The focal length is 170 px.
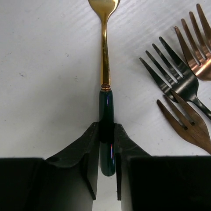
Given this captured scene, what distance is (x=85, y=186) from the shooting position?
0.240 feet

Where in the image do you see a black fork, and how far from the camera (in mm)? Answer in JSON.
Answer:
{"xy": [178, 84], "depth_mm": 135}

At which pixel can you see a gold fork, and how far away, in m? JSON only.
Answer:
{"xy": [104, 57], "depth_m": 0.128}

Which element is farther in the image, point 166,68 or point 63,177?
point 166,68

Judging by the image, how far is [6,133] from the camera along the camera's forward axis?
0.153 metres

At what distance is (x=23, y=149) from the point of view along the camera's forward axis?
0.523 feet

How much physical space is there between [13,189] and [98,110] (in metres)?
0.116

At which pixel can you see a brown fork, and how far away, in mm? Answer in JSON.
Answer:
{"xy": [189, 123], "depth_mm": 141}

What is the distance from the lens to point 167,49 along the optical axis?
0.124 m

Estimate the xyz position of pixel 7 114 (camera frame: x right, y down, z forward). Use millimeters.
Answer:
(-82, 7, 147)

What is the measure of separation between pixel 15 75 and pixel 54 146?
69 mm

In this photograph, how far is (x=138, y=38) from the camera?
0.414 feet

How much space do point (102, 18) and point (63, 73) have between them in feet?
0.160

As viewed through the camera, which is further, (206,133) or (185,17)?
(206,133)

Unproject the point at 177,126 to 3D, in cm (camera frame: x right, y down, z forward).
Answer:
(6.1, 1.8, 14.5)

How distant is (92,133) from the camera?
115 mm

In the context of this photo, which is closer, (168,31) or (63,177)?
(63,177)

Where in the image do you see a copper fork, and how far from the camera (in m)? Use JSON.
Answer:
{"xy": [206, 57], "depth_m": 0.128}

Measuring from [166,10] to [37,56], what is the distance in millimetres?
99

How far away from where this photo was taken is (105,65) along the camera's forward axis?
13.0 centimetres

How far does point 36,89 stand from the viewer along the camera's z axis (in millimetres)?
140
